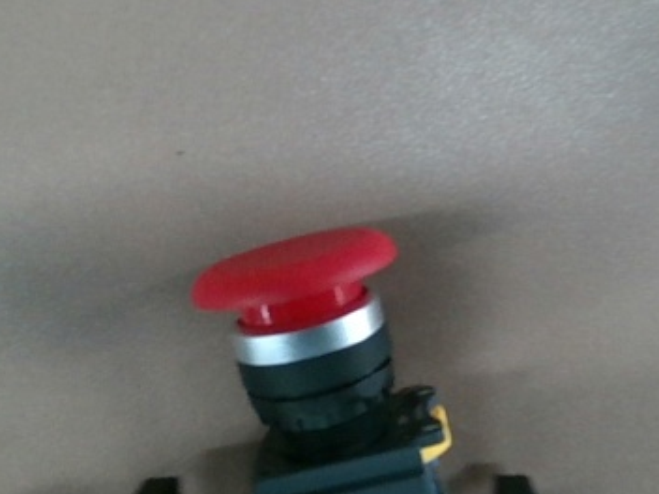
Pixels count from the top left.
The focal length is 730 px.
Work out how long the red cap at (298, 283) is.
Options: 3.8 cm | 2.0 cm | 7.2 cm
3.8 cm
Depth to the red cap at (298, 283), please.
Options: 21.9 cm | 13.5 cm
13.5 cm
